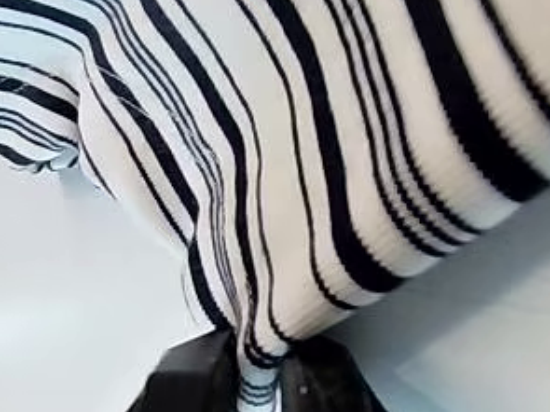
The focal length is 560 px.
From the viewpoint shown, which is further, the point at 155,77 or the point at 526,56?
the point at 155,77

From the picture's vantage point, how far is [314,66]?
83 mm

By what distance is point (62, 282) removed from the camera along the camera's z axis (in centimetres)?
18.4

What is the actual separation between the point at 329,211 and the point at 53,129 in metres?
0.102

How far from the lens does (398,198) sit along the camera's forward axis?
0.236 ft

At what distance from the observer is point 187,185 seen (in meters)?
0.111

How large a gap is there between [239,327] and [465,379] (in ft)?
0.117

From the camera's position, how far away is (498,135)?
0.068 m

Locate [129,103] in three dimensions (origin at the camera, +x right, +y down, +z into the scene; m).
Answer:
(-0.030, -0.020, 0.123)

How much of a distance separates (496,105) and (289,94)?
0.099ft

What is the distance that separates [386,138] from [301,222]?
0.017 m

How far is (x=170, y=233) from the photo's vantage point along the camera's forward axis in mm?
116

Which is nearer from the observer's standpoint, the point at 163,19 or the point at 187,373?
the point at 187,373

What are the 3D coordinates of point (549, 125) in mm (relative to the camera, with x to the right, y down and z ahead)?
(30, -9, 66)

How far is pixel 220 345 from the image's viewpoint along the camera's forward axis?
80mm

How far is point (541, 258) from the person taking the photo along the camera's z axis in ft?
0.229

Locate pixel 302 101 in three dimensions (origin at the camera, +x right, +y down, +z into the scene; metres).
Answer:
(0.004, -0.014, 0.085)

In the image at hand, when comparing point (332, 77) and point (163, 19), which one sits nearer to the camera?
point (332, 77)

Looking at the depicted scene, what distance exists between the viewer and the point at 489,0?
0.070 metres

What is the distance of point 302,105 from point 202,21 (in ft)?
0.097
